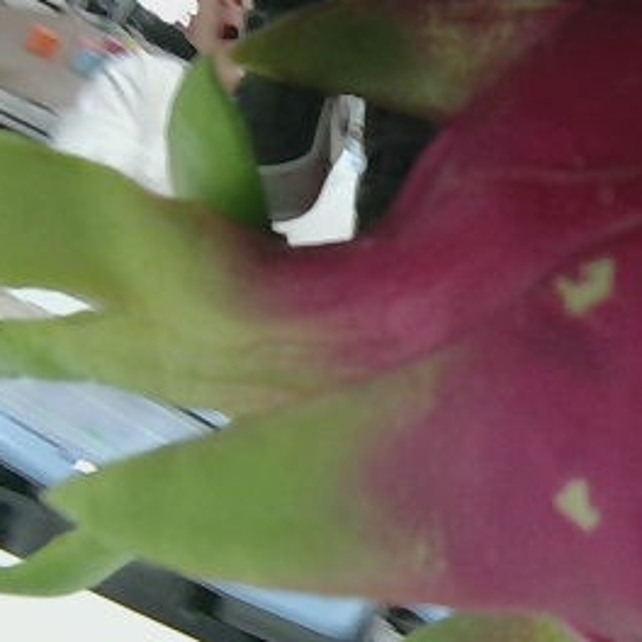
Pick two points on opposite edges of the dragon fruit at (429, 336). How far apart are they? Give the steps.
Physical span: about 5.8 cm
Endpoints: (387, 600), (485, 0)
Span in pixels = sqrt((485 - 387)^2 + (600 - 0)^2) = 608 px
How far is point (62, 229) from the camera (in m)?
0.126
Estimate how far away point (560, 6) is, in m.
0.102
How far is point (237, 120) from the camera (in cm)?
12.5
